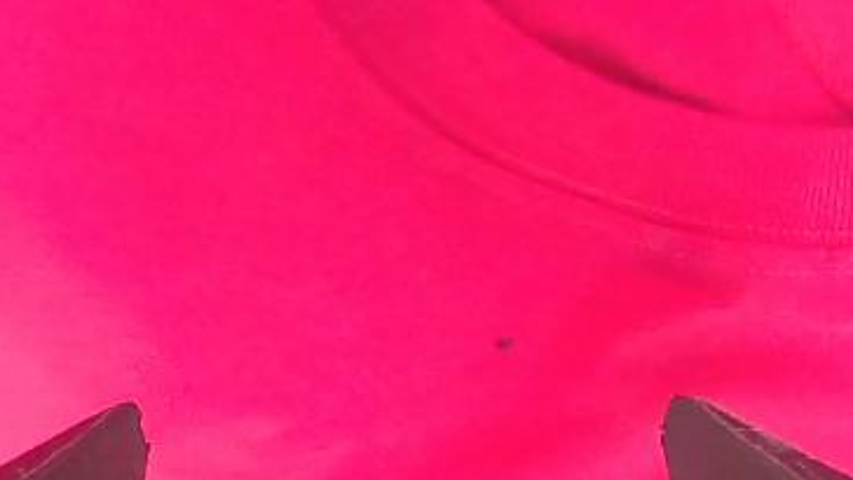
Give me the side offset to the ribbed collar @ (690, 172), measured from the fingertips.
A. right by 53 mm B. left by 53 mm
A
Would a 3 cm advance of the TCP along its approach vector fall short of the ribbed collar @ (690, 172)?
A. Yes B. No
A
